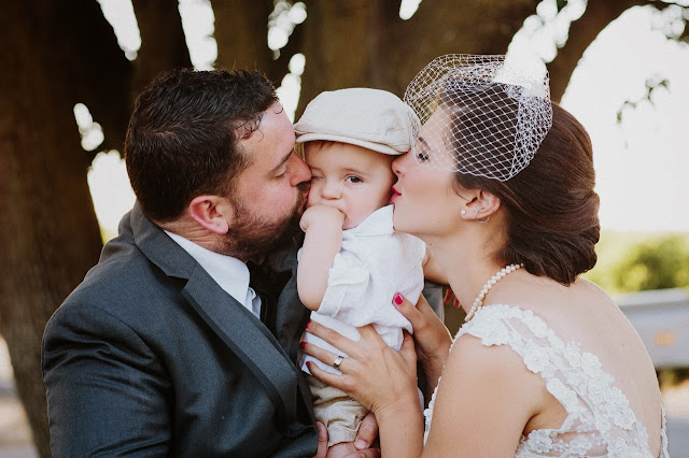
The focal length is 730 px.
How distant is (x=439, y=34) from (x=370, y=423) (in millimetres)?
1983

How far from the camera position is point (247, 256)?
3.02m

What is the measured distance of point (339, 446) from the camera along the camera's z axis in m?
2.84

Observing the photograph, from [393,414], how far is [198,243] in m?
1.02

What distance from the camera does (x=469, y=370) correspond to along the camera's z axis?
2.39 m

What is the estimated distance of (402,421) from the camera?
2.79m

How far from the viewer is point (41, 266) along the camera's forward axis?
3.93 metres

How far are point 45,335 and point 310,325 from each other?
38.6 inches

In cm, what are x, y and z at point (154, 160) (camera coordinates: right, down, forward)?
(-73, -26, 278)

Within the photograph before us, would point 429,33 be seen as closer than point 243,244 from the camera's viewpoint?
No

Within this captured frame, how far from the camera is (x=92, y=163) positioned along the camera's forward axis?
4.40 m

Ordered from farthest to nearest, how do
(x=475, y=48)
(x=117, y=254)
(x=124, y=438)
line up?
(x=475, y=48)
(x=117, y=254)
(x=124, y=438)

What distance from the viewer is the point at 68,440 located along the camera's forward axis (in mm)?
2348

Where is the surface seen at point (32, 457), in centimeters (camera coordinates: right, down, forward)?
(-329, 241, 768)

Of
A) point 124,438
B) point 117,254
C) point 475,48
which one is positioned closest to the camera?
point 124,438

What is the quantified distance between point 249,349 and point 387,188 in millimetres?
912

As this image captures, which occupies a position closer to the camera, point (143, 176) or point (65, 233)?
point (143, 176)

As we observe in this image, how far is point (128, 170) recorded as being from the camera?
289 cm

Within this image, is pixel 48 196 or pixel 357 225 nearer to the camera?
pixel 357 225

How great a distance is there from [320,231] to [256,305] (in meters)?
0.43

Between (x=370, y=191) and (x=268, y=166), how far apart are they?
0.43m

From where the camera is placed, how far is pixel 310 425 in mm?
2781

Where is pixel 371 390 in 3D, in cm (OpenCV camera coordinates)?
(11, 62, 279)
